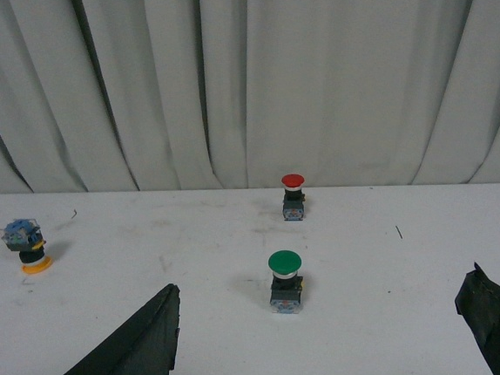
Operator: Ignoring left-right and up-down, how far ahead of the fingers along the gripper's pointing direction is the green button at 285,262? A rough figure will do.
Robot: Approx. 9 inches.
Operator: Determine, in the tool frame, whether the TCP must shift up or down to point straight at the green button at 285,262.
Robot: Down.
